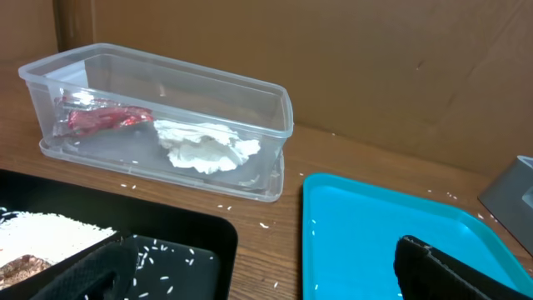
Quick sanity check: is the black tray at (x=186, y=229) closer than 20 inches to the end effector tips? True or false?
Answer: true
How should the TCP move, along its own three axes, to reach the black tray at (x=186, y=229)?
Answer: left by 3.1 inches, down by 4.5 inches, forward by 5.3 inches
